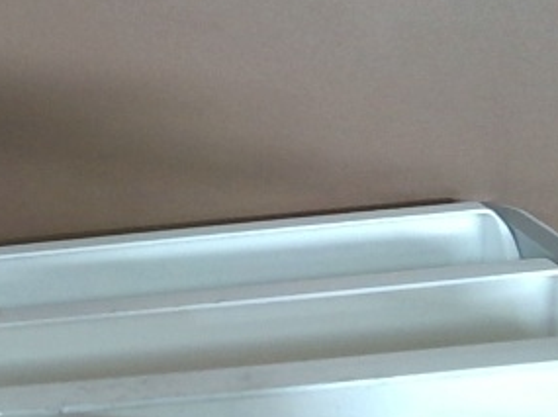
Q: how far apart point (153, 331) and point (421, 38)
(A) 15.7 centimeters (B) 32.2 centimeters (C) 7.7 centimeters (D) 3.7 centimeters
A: (A)
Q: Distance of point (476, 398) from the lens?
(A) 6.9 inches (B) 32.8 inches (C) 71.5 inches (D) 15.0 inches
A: (A)
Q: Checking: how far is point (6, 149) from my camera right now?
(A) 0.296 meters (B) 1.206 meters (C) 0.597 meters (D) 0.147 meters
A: (A)
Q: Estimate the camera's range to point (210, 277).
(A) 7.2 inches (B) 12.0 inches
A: (B)
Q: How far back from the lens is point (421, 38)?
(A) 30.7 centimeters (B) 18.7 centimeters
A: (A)
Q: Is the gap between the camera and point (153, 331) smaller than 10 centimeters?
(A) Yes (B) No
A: (B)
